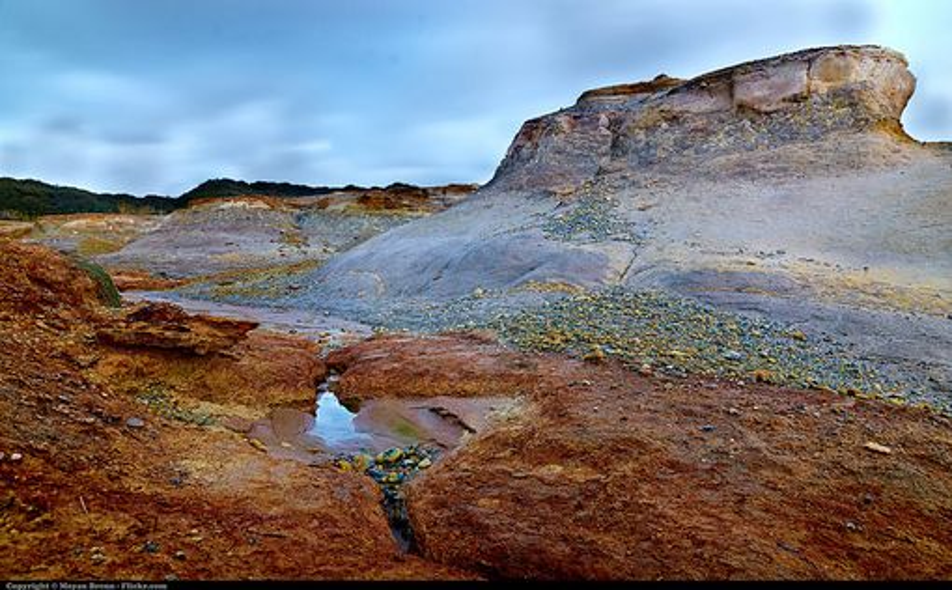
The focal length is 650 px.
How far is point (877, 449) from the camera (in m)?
5.754
